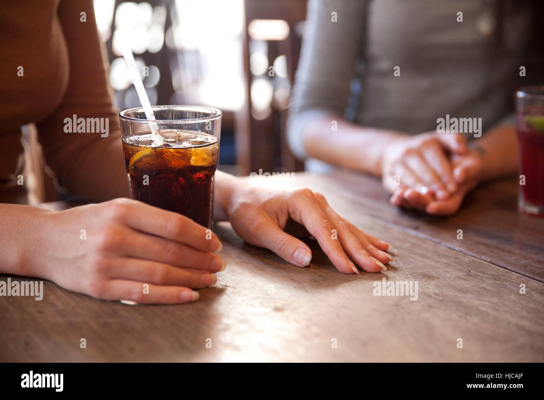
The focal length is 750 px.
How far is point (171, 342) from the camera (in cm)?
49.6
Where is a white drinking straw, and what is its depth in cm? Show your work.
Position in the image: (139, 85)
Edges: (119, 30), (160, 144)
Span in pixels = √((160 − 119)² + (144 − 30)²) = 121 px
Actual span ≈ 9.5 cm
Distance from the camera = focal length × actual span / span in pixels = 750 × 9.5 / 121 = 58.9 cm
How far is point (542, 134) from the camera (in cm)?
71.8
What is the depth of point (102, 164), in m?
0.714
